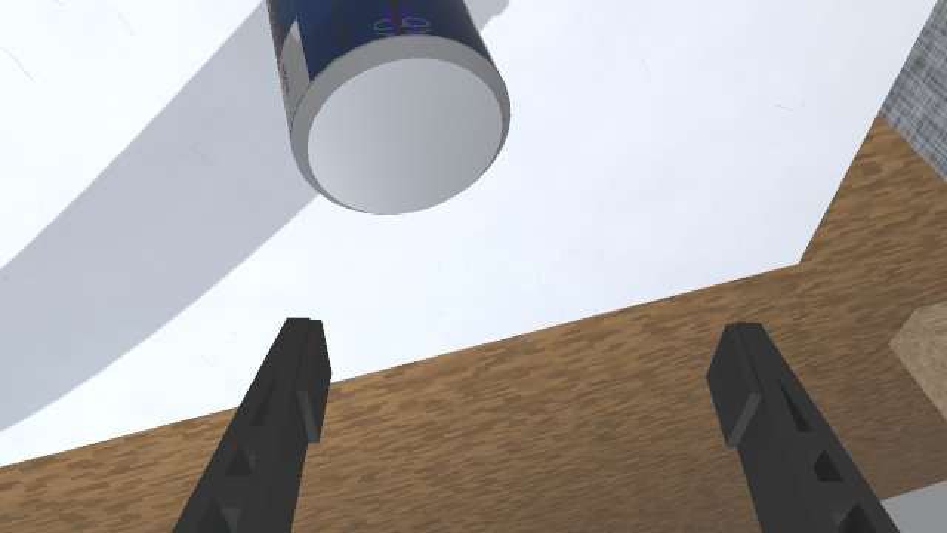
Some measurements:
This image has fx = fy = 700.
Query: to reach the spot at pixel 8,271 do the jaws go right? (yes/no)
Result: No.
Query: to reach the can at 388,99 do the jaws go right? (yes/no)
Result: No.
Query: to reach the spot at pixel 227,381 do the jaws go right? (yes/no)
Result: No.
